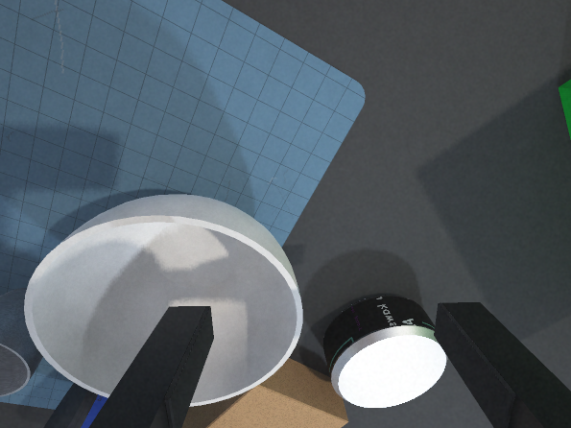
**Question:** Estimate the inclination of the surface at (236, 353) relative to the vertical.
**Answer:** 13°

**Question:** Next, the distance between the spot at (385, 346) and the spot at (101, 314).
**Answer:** 16.9 cm

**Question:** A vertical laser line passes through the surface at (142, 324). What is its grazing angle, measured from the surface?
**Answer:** 34°

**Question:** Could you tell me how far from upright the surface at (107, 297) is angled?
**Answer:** 34°

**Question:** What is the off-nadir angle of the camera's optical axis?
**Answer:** 29°

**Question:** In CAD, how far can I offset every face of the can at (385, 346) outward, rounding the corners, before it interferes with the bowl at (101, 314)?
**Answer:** 5.4 cm

